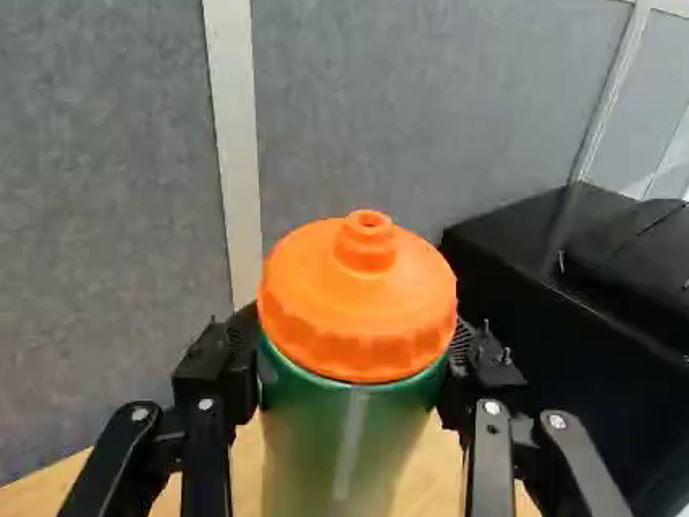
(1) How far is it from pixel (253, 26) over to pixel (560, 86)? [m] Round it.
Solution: 0.61 m.
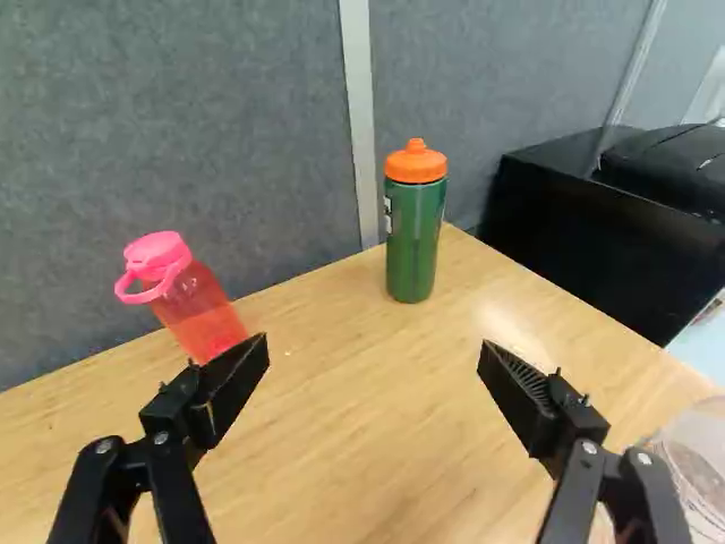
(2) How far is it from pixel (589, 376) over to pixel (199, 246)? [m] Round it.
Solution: 0.54 m.
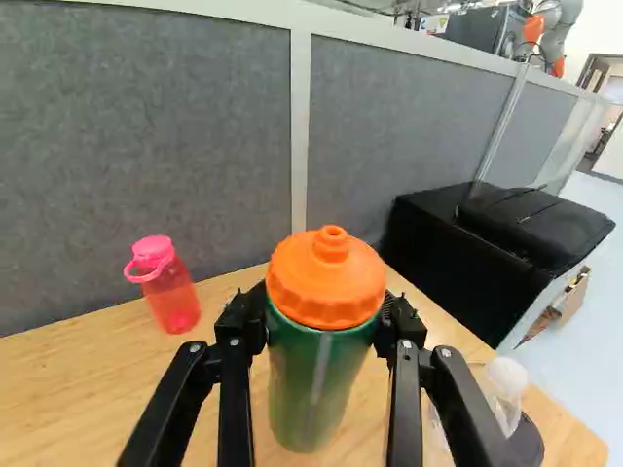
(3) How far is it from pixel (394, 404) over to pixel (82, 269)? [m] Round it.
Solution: 0.56 m.
